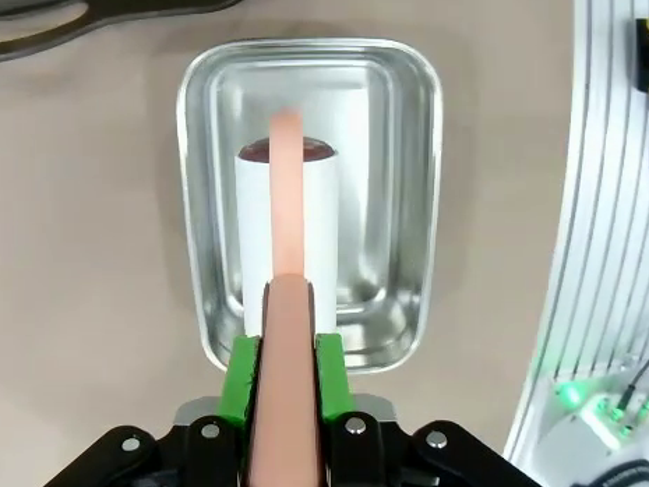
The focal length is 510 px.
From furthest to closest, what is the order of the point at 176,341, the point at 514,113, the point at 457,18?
the point at 176,341 > the point at 514,113 > the point at 457,18

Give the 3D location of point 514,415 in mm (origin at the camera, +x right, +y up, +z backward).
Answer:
(165, -147, -401)

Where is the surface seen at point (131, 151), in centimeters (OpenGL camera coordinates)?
(-11.4, 5.5, -28.3)

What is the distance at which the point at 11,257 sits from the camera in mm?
296

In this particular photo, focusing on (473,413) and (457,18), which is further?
(473,413)

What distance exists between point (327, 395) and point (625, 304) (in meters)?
0.583

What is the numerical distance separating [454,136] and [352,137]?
0.065 metres

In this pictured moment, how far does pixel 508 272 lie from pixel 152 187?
0.247m

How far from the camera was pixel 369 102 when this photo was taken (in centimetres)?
28.8

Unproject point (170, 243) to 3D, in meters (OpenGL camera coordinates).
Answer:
(-0.096, 0.000, -0.307)

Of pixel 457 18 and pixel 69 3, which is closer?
pixel 69 3

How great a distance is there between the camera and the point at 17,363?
326 mm

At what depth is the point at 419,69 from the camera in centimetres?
23.6

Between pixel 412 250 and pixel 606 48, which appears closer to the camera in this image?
pixel 412 250

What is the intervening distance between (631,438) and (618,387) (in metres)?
0.078

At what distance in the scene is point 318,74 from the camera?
0.910ft

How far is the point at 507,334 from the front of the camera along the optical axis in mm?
366

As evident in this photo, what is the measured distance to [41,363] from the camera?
0.328m

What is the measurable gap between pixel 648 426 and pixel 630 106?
1.334 feet

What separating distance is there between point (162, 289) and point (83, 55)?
157 millimetres

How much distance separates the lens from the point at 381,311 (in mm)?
325

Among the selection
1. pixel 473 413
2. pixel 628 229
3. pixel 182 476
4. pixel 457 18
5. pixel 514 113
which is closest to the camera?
pixel 182 476

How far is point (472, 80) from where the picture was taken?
29.2 centimetres
